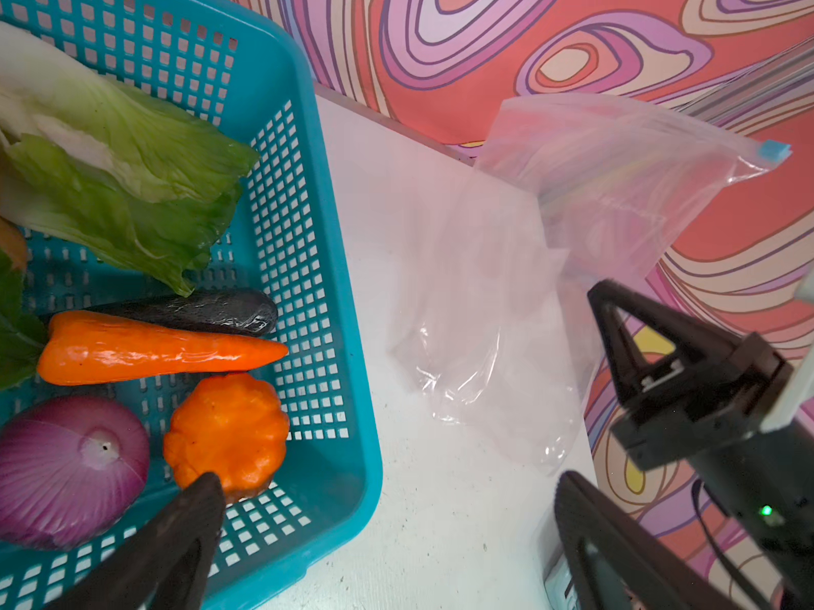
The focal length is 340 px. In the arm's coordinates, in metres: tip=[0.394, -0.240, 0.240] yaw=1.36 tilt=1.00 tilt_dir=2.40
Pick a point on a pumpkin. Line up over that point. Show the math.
Pumpkin: at (227, 433)
Where the gripper would land: (222, 459)
Error right in the image ≈ 0.001 m
Error up in the image ≈ 0.015 m
Image right, in the arm's axes = (cos(yaw), sin(yaw)) = (cos(1.36), sin(1.36)) = (0.209, 0.978)
Image up, in the arm's axes = (-sin(yaw), cos(yaw)) = (-0.978, 0.209)
Move = error right · image right + error up · image up = 0.001 · (0.209, 0.978) + 0.015 · (-0.978, 0.209) = (-0.014, 0.004) m
Target = tip + move = (0.394, -0.240) + (-0.014, 0.004) = (0.380, -0.236) m
Distance to move = √((-0.014)² + 0.004²) = 0.015 m
Lined up before moving (within 0.02 m)? 0.015 < 0.02, so yes
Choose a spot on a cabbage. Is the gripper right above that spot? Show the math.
Cabbage: at (107, 156)
Where the gripper would land: (222, 459)
Error right in the image ≈ -0.090 m
Error up in the image ≈ 0.149 m
Image right, in the arm's axes = (cos(yaw), sin(yaw)) = (cos(1.36), sin(1.36)) = (0.209, 0.978)
Image up, in the arm's axes = (-sin(yaw), cos(yaw)) = (-0.978, 0.209)
Move = error right · image right + error up · image up = -0.090 · (0.209, 0.978) + 0.149 · (-0.978, 0.209) = (-0.165, -0.057) m
Target = tip + move = (0.394, -0.240) + (-0.165, -0.057) = (0.229, -0.297) m
Distance to move = √((-0.165)² + (-0.057)²) = 0.175 m
Lined up (within 0.02 m)? 0.175 ≥ 0.02, so no
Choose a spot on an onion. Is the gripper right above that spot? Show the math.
Onion: at (54, 469)
Where the gripper would land: (222, 459)
Error right in the image ≈ -0.078 m
Error up in the image ≈ 0.001 m
Image right, in the arm's axes = (cos(yaw), sin(yaw)) = (cos(1.36), sin(1.36)) = (0.209, 0.978)
Image up, in the arm's axes = (-sin(yaw), cos(yaw)) = (-0.978, 0.209)
Move = error right · image right + error up · image up = -0.078 · (0.209, 0.978) + 0.001 · (-0.978, 0.209) = (-0.017, -0.076) m
Target = tip + move = (0.394, -0.240) + (-0.017, -0.076) = (0.377, -0.316) m
Distance to move = √((-0.017)² + (-0.076)²) = 0.078 m
Lined up (within 0.02 m)? 0.078 ≥ 0.02, so no
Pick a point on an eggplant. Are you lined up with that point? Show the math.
Eggplant: at (212, 310)
Where the gripper would land: (222, 459)
Error right in the image ≈ -0.016 m
Error up in the image ≈ 0.094 m
Image right, in the arm's axes = (cos(yaw), sin(yaw)) = (cos(1.36), sin(1.36)) = (0.209, 0.978)
Image up, in the arm's axes = (-sin(yaw), cos(yaw)) = (-0.978, 0.209)
Move = error right · image right + error up · image up = -0.016 · (0.209, 0.978) + 0.094 · (-0.978, 0.209) = (-0.095, 0.004) m
Target = tip + move = (0.394, -0.240) + (-0.095, 0.004) = (0.299, -0.236) m
Distance to move = √((-0.095)² + 0.004²) = 0.095 m
Lined up (within 0.02 m)? 0.095 ≥ 0.02, so no
